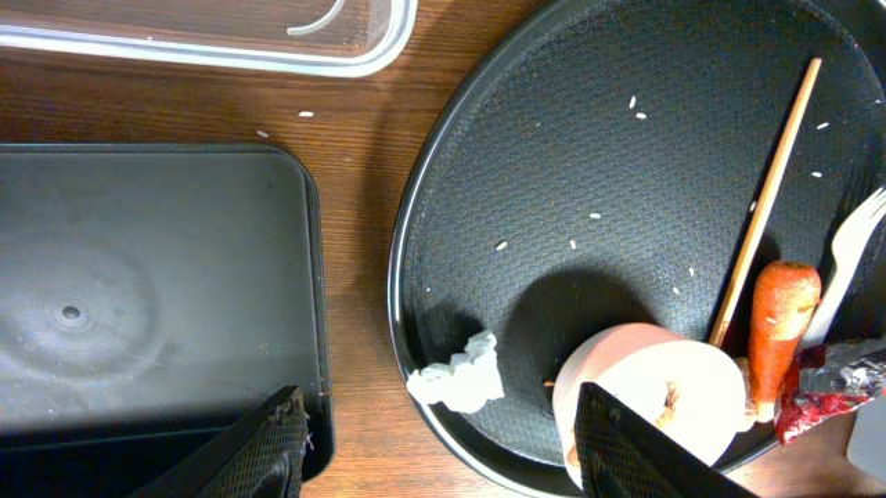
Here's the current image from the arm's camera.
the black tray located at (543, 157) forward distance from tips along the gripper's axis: 0.176 m
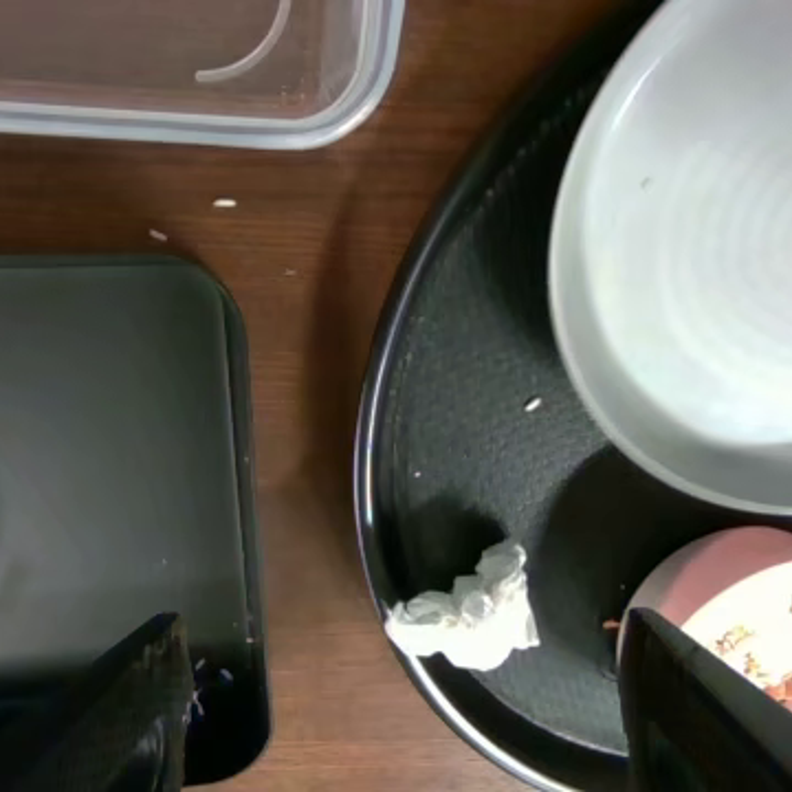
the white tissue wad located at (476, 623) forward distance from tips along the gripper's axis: 0.126 m
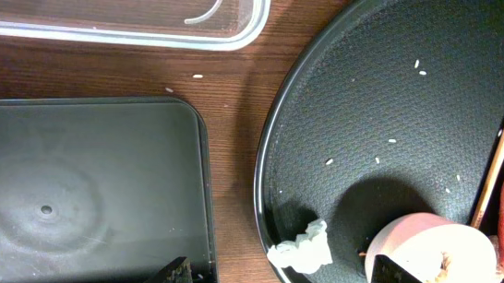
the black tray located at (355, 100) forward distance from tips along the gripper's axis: 0.175 m
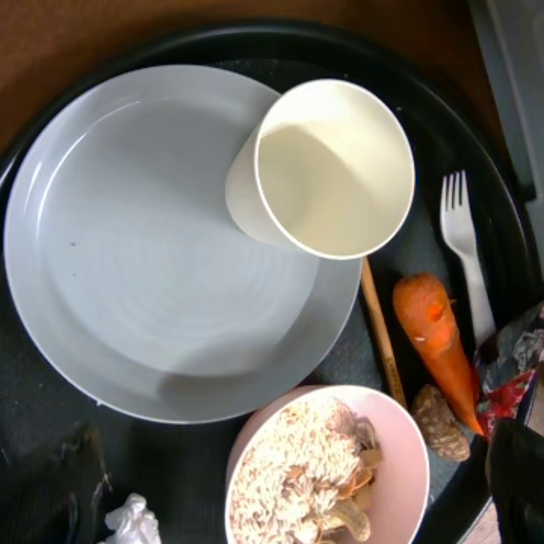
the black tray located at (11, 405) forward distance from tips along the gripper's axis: 0.118 m
